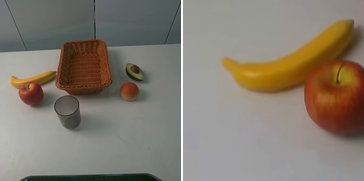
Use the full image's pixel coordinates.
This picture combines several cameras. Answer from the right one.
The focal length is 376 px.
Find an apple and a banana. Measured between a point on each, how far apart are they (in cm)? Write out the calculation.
Apple: pixel (340, 96), depth ≈ 40.1 cm
Banana: pixel (290, 66), depth ≈ 49.0 cm
Difference in the image plane ≈ 5.2 cm
Depth difference = 49.0 - 40.1 = 8.9 cm
Straight-line distance = √(difference in the image plane² + depth difference²) = √(5.2² + 8.9²) = 10.3 cm
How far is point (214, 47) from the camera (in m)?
0.578
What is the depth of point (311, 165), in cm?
42.7
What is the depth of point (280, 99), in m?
0.494
